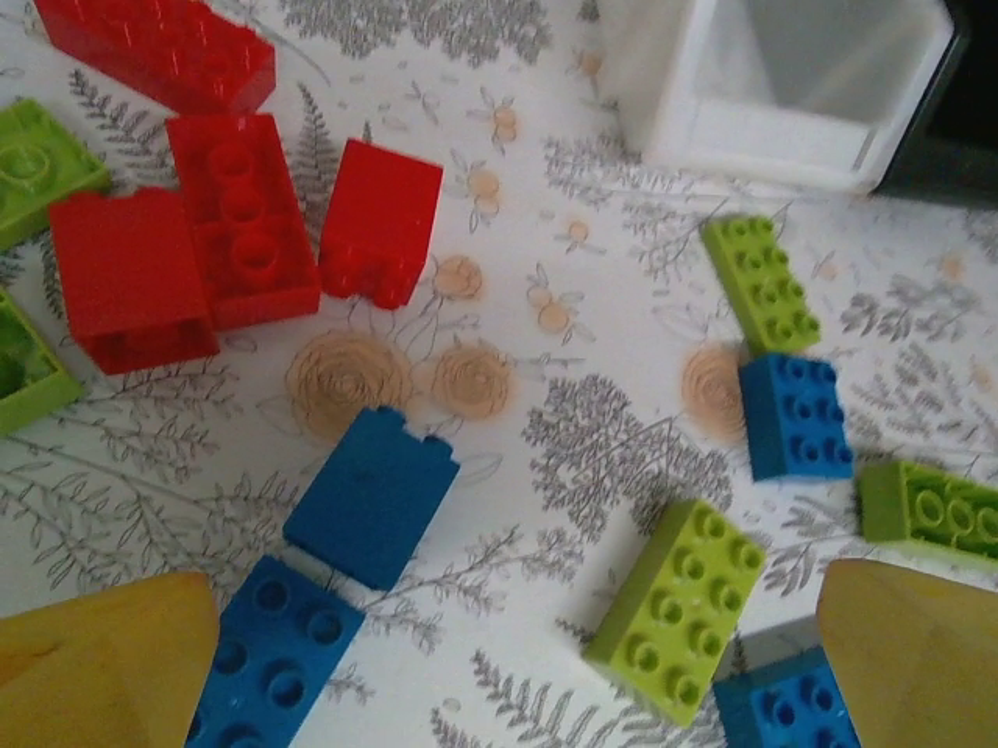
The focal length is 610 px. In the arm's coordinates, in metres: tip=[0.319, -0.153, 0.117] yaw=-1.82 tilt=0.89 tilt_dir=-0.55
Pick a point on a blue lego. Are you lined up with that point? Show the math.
Blue lego: at (362, 518)
Going straight down, the gripper lands at: (401, 611)
Error right in the picture ≈ -0.017 m
Error up in the picture ≈ 0.022 m
Picture right, in the arm's axes = (cos(yaw), sin(yaw)) = (cos(-1.82), sin(-1.82)) = (-0.247, -0.969)
Picture up, in the arm's axes = (-sin(yaw), cos(yaw)) = (0.969, -0.247)
Move = error right · picture right + error up · picture up = -0.017 · (-0.247, -0.969) + 0.022 · (0.969, -0.247) = (0.026, 0.011) m
Target = tip + move = (0.319, -0.153) + (0.026, 0.011) = (0.345, -0.142) m
Length of the move = √(0.026² + 0.011²) = 0.028 m
Lined up (within 0.02 m)? 0.028 ≥ 0.02, so no
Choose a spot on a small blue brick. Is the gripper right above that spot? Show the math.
Small blue brick: at (289, 631)
Going straight down, the gripper lands at: (401, 611)
Error right in the picture ≈ -0.032 m
Error up in the picture ≈ -0.005 m
Picture right, in the arm's axes = (cos(yaw), sin(yaw)) = (cos(-1.82), sin(-1.82)) = (-0.247, -0.969)
Picture up, in the arm's axes = (-sin(yaw), cos(yaw)) = (0.969, -0.247)
Move = error right · picture right + error up · picture up = -0.032 · (-0.247, -0.969) + (-0.005) · (0.969, -0.247) = (0.003, 0.032) m
Target = tip + move = (0.319, -0.153) + (0.003, 0.032) = (0.322, -0.121) m
Length of the move = √(0.003² + 0.032²) = 0.032 m
Lined up (within 0.02 m)? 0.032 ≥ 0.02, so no
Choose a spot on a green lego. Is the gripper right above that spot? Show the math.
Green lego: at (663, 635)
Going straight down, the gripper lands at: (401, 611)
Error right in the picture ≈ 0.077 m
Error up in the picture ≈ -0.007 m
Picture right, in the arm's axes = (cos(yaw), sin(yaw)) = (cos(-1.82), sin(-1.82)) = (-0.247, -0.969)
Picture up, in the arm's axes = (-sin(yaw), cos(yaw)) = (0.969, -0.247)
Move = error right · picture right + error up · picture up = 0.077 · (-0.247, -0.969) + (-0.007) · (0.969, -0.247) = (-0.026, -0.073) m
Target = tip + move = (0.319, -0.153) + (-0.026, -0.073) = (0.293, -0.226) m
Length of the move = √((-0.026)² + (-0.073)²) = 0.077 m
Lined up (within 0.02 m)? 0.077 ≥ 0.02, so no
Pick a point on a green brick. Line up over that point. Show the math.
Green brick: at (764, 292)
Going straight down, the gripper lands at: (401, 611)
Error right in the picture ≈ 0.144 m
Error up in the picture ≈ 0.125 m
Picture right, in the arm's axes = (cos(yaw), sin(yaw)) = (cos(-1.82), sin(-1.82)) = (-0.247, -0.969)
Picture up, in the arm's axes = (-sin(yaw), cos(yaw)) = (0.969, -0.247)
Move = error right · picture right + error up · picture up = 0.144 · (-0.247, -0.969) + 0.125 · (0.969, -0.247) = (0.086, -0.170) m
Target = tip + move = (0.319, -0.153) + (0.086, -0.170) = (0.405, -0.323) m
Length of the move = √(0.086² + (-0.170)²) = 0.191 m
Lined up before the move (within 0.02 m)? 0.191 ≥ 0.02, so no
